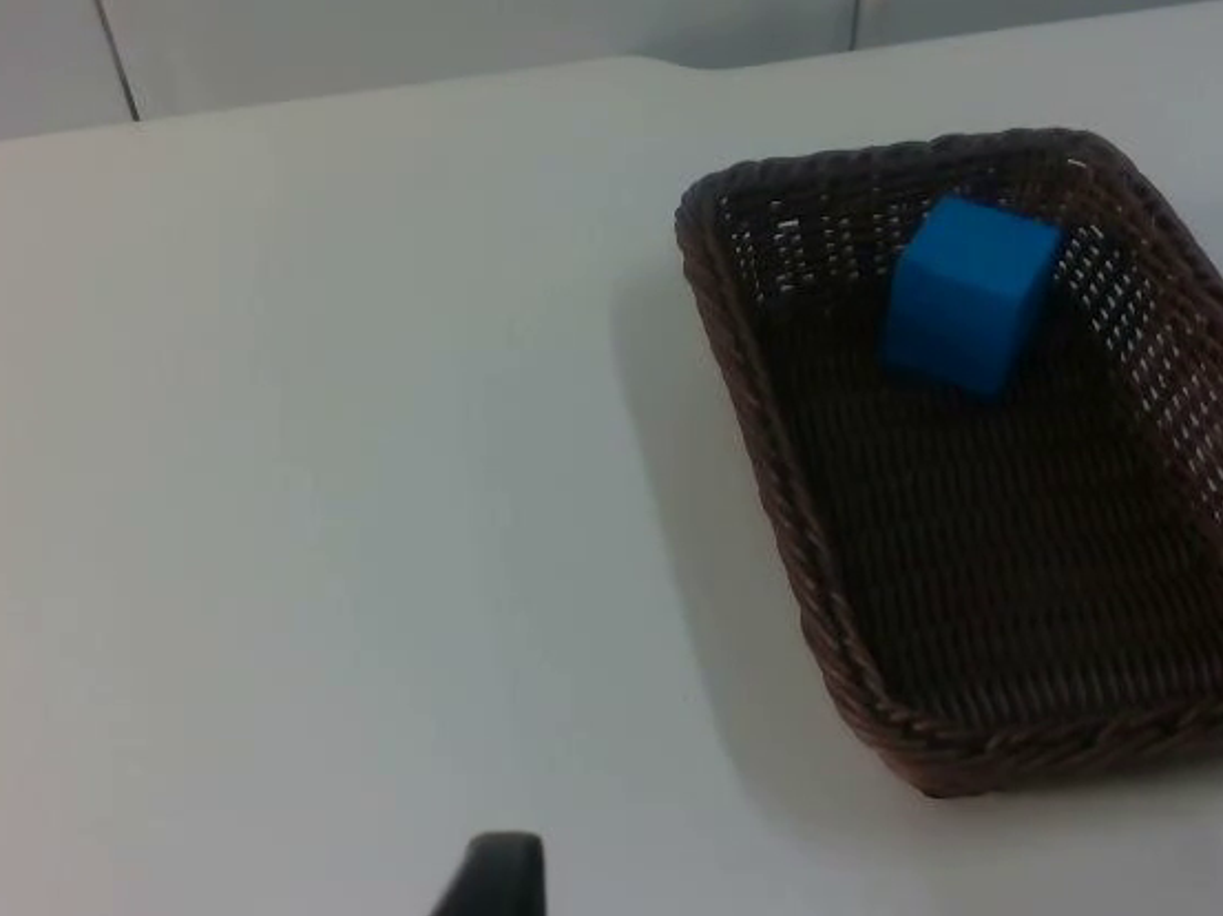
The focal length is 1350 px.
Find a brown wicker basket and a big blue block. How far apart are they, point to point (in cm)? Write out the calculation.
Brown wicker basket: at (1038, 576), depth ≈ 49.3 cm
Big blue block: at (978, 262), depth ≈ 51.9 cm
Offset in the image plane ≈ 12.0 cm
Depth offset = 51.9 − 49.3 = 2.6 cm
Total distance = √(offset in the image plane² + depth offset²) = √(12.0² + 2.6²) = 12.3 cm
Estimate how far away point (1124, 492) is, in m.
0.52
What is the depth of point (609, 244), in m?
0.64
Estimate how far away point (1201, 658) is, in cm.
46.8
